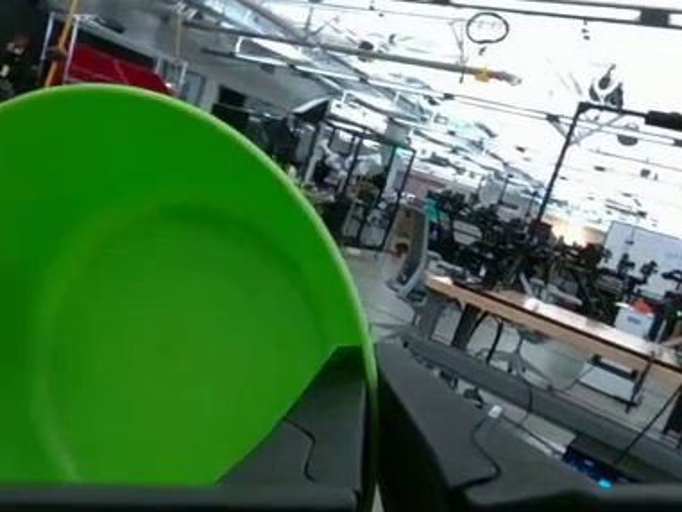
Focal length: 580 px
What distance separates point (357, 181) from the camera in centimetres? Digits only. 588
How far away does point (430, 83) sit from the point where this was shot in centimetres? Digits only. 545
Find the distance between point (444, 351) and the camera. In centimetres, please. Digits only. 266
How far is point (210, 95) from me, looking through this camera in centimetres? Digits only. 568
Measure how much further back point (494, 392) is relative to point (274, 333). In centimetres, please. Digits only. 239
